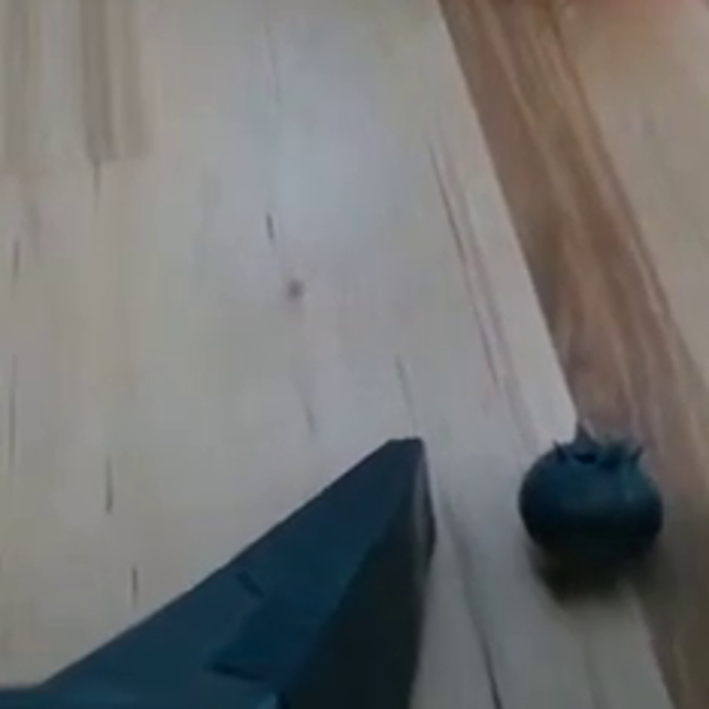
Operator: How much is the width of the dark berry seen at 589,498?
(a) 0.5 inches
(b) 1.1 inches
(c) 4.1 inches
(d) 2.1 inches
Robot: (a)
